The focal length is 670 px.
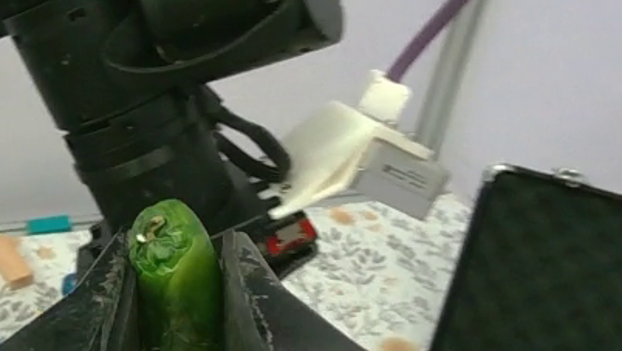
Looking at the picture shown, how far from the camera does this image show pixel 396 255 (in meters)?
0.825

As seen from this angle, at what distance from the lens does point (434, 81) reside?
0.964 m

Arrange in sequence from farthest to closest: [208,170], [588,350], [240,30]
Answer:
[588,350], [208,170], [240,30]

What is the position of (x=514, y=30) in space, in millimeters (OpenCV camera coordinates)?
(242, -178, 871)

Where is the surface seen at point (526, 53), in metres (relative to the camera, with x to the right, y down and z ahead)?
(0.253, -0.147, 0.859)

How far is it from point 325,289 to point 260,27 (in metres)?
0.557

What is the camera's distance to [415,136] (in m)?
1.007

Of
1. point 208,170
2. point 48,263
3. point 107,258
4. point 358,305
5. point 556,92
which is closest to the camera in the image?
point 107,258

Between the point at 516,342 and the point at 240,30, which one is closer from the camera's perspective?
the point at 240,30

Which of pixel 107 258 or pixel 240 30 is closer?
pixel 107 258

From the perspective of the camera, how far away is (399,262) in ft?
2.671

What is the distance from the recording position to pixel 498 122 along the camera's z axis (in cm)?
90.9

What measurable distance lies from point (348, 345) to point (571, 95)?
2.575 ft

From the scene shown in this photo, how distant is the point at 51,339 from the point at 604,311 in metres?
0.581

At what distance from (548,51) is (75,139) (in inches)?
27.60

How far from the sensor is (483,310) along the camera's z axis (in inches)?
23.64

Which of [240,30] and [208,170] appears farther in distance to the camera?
[208,170]

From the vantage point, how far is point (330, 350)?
0.273ft

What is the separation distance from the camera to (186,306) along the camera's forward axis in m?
0.122

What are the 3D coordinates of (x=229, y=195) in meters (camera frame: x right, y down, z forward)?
(-0.034, 0.008, 0.273)

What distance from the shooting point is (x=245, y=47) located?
216 millimetres

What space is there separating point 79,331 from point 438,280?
0.741 m

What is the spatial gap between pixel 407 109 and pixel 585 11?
270 millimetres
